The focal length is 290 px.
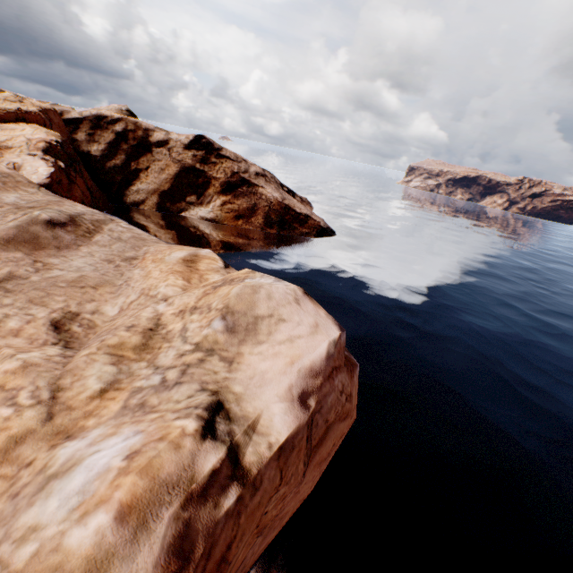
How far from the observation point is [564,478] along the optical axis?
12.9m

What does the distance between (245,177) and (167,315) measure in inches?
1360

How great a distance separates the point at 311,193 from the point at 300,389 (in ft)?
236

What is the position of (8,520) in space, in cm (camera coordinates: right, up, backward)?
(-299, -252, -308)

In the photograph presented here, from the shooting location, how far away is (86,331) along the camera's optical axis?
6555 millimetres

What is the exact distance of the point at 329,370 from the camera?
225 inches

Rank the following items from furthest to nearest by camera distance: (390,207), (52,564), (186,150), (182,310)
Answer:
1. (390,207)
2. (186,150)
3. (182,310)
4. (52,564)

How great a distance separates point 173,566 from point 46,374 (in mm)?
3853

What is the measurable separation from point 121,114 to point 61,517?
160 feet

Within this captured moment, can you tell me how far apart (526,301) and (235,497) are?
39.8 meters

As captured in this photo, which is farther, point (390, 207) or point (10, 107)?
point (390, 207)

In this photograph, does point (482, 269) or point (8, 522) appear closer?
point (8, 522)

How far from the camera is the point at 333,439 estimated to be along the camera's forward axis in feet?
19.4

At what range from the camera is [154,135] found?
36.3 meters

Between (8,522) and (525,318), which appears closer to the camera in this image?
(8,522)

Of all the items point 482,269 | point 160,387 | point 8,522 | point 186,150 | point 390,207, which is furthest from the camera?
point 390,207

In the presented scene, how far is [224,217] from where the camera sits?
121 ft

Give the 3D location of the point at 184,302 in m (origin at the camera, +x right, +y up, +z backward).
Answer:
(-2.48, -0.38, -6.99)

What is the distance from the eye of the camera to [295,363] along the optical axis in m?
5.41

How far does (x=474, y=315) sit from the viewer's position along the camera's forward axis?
2631 centimetres

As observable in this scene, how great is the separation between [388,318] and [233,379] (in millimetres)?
20109

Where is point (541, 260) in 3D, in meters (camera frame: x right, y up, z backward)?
(46.26, 4.63, -52.03)

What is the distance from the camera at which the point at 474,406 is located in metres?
15.8
